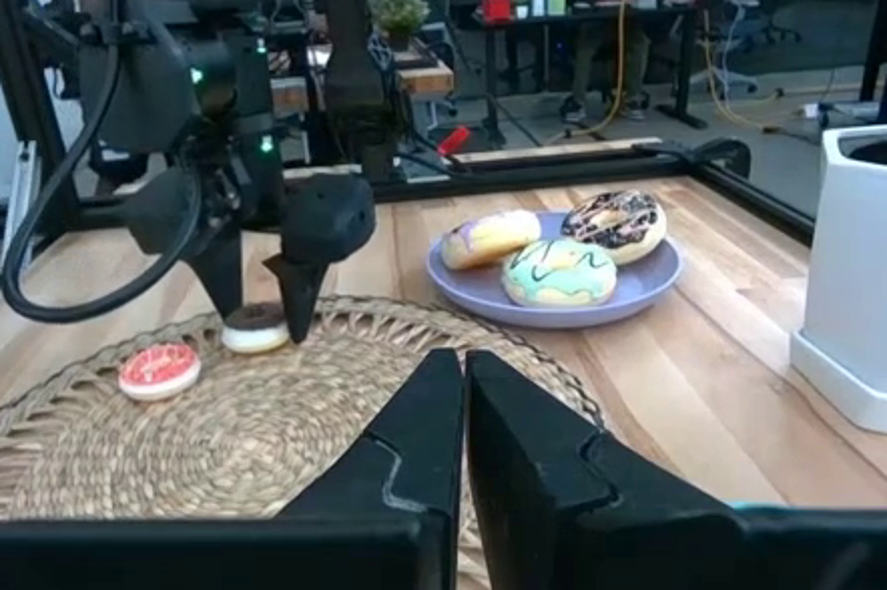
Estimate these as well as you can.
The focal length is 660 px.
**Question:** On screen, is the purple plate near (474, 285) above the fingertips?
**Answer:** yes

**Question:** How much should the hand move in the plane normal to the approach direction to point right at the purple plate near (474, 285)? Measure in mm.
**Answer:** right: 37 mm / down: 131 mm

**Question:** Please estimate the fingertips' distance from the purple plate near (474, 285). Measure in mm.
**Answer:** 408 mm

